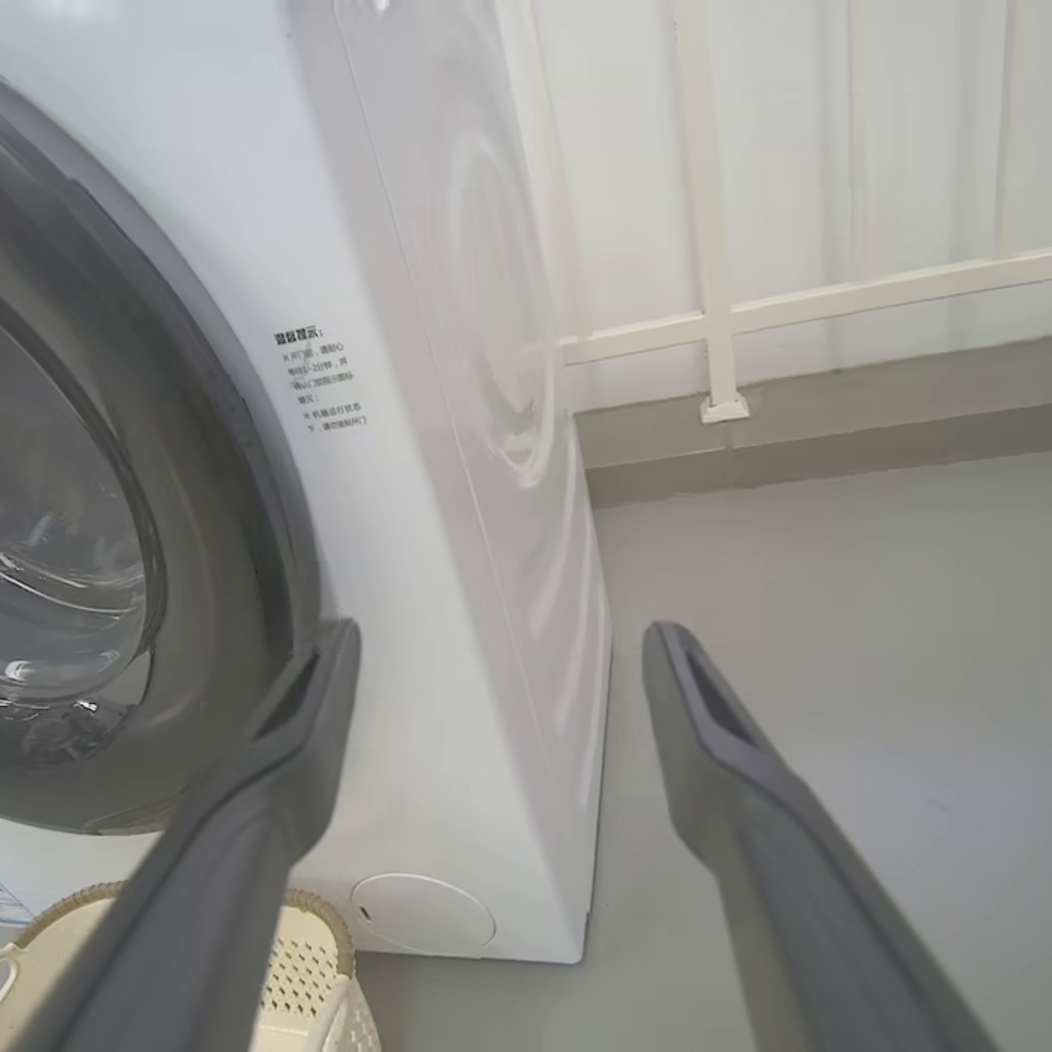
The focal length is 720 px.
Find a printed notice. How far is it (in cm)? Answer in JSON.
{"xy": [314, 360], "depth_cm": 31.3}
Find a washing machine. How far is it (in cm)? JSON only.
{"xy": [54, 348], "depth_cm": 31.7}
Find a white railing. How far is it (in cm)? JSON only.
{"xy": [633, 338], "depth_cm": 119.6}
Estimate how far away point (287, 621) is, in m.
0.36
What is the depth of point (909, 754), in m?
0.64
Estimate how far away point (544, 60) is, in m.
1.03
